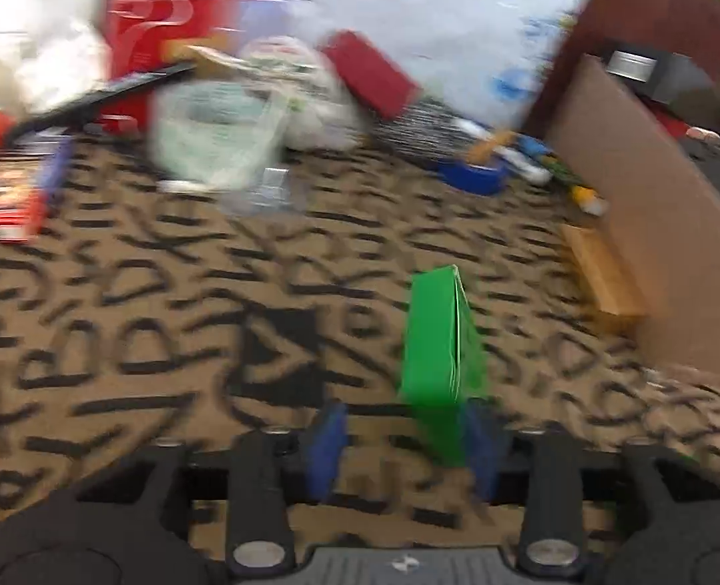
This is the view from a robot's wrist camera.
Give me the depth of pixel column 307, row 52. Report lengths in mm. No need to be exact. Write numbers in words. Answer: two hundred ninety-five millimetres
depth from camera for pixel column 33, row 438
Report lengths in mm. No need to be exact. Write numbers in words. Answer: one hundred sixty-eight millimetres
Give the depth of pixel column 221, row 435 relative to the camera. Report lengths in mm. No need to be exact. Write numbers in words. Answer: one hundred ninety-three millimetres
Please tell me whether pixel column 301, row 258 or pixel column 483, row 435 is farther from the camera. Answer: pixel column 301, row 258
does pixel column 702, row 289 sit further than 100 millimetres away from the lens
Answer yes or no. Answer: yes
